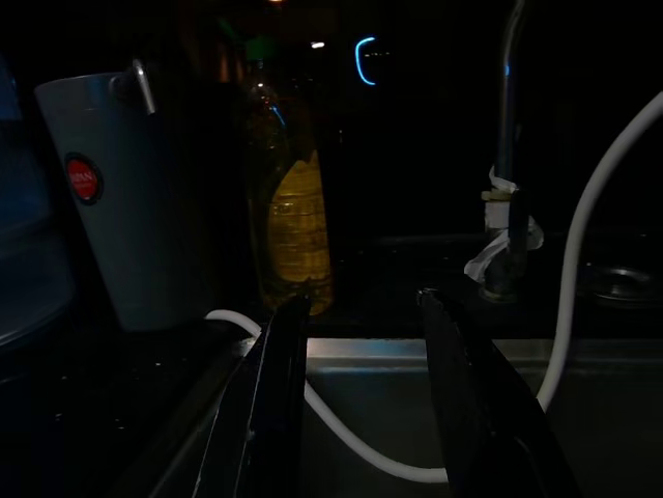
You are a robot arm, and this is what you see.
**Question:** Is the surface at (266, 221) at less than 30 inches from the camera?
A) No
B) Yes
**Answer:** B) Yes

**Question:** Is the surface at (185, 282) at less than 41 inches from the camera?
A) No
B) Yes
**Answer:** B) Yes

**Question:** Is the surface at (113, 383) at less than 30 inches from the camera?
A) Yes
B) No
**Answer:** A) Yes

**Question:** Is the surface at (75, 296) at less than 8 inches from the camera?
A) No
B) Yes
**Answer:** A) No

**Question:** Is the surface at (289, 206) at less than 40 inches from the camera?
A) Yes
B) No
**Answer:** A) Yes

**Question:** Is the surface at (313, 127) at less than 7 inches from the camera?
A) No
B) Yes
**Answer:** A) No

